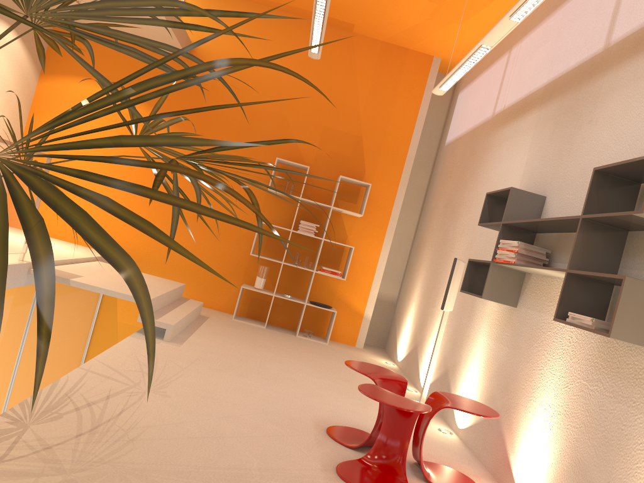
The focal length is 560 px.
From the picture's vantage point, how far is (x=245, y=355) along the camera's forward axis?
4985mm

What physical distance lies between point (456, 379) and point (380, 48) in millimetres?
4415

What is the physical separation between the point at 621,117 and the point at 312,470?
2559mm

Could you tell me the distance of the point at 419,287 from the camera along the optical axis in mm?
6532

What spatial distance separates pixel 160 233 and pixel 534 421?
300cm

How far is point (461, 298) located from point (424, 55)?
3.61 meters

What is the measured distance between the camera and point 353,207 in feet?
23.2

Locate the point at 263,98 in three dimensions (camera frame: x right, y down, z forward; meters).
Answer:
(-0.73, -1.80, 7.01)

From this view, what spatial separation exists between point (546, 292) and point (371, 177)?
389 centimetres

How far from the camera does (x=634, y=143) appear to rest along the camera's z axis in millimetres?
2945

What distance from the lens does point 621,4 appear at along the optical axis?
11.5 feet

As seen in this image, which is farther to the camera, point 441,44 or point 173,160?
point 441,44

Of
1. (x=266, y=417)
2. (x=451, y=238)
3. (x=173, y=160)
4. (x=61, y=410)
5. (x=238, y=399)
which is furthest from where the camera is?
(x=451, y=238)

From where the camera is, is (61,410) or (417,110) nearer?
(61,410)

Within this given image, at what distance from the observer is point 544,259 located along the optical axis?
3.44m

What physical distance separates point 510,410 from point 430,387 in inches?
66.7

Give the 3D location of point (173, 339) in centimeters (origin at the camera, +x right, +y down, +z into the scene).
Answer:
(-129, 85, 483)

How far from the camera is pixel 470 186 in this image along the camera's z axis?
5.62 meters

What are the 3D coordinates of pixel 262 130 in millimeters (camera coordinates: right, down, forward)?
(-747, -1395, 7012)

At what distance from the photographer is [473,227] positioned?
5.16 meters

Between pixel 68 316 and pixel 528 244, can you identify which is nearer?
pixel 528 244

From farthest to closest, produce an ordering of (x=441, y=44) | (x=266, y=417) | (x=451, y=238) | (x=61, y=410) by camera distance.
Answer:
(x=441, y=44) > (x=451, y=238) > (x=266, y=417) > (x=61, y=410)

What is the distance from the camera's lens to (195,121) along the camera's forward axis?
6.96m
